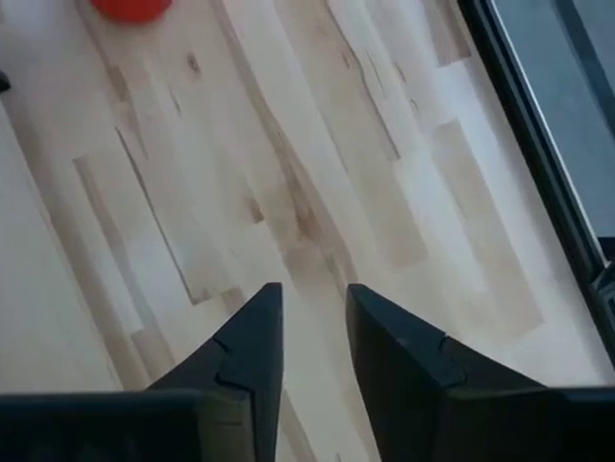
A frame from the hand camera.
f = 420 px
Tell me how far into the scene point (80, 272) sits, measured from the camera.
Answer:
I'd estimate 338 mm.
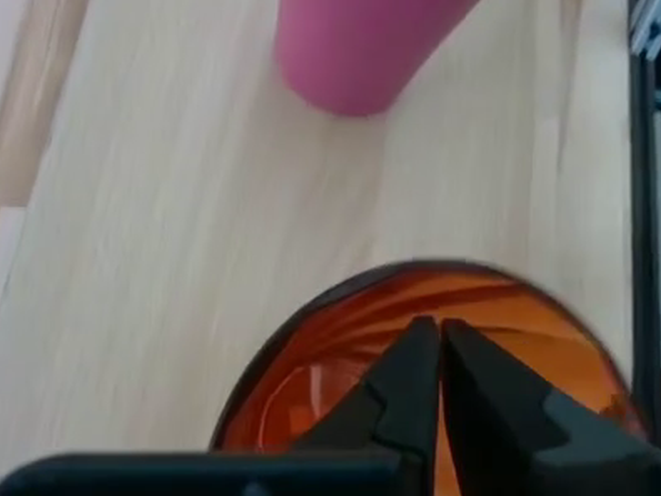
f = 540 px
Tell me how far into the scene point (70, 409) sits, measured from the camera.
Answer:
I'd estimate 190 mm.
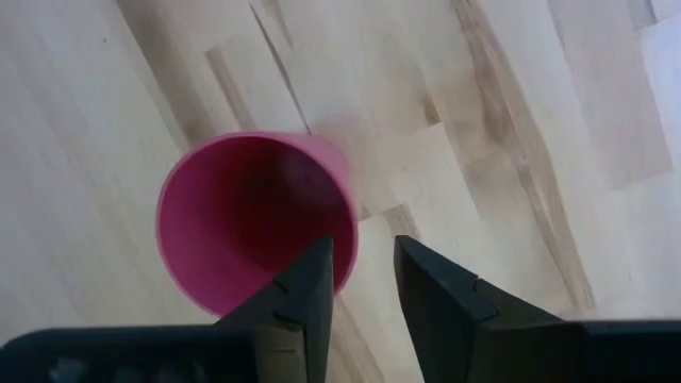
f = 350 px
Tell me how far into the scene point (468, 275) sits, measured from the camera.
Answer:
I'd estimate 80 mm.
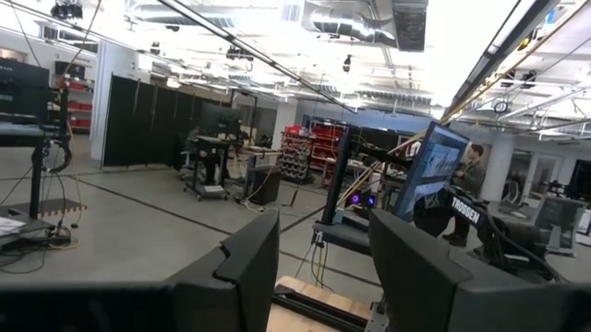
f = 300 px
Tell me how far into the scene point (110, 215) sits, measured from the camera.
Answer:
I'd estimate 3315 mm.
